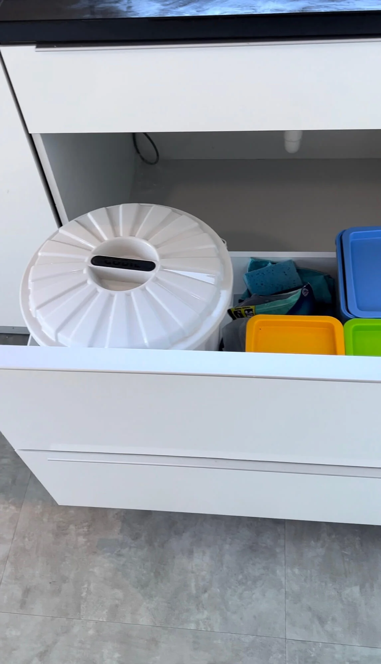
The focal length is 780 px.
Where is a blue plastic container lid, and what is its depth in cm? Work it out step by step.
Pixel: (341, 279)
Opposite edges: (338, 233), (345, 320)
Apparent span = √((345 − 338)² + (320 − 233)²) = 87 px
Real span ≈ 13.1 cm
Depth = focal length × real span ÷ apparent span = 780 × 13.1 ÷ 87 = 117.4 cm
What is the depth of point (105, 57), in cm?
100.3
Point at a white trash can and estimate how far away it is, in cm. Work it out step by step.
Pixel: (128, 281)
Opposite edges: (20, 289), (232, 275)
Apparent span = √((232 − 20)² + (289 − 275)²) = 212 px
Real span ≈ 29.4 cm
Depth = focal length × real span ÷ apparent span = 780 × 29.4 ÷ 212 = 108.2 cm
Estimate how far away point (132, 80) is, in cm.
102.5
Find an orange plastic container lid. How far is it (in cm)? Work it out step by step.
Pixel: (295, 334)
Opposite edges: (246, 333), (343, 336)
Apparent span = √((343 − 246)² + (336 − 333)²) = 97 px
Real span ≈ 14.0 cm
Depth = focal length × real span ÷ apparent span = 780 × 14.0 ÷ 97 = 112.6 cm
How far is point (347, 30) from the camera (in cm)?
95.3
